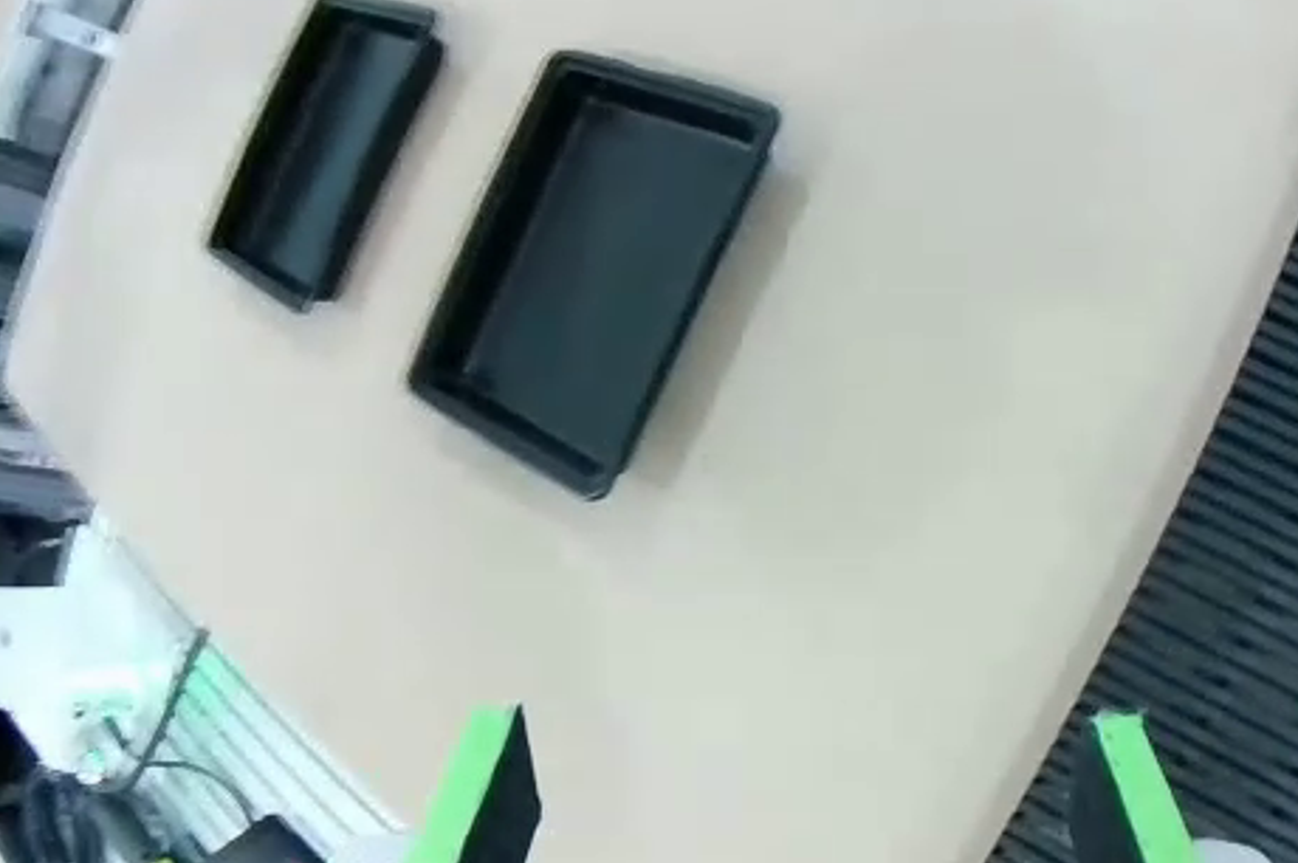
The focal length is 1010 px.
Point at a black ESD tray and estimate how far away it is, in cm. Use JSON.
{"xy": [622, 187], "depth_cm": 48.2}
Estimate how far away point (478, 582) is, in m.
0.491
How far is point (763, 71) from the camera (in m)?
0.458
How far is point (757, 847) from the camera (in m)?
0.417
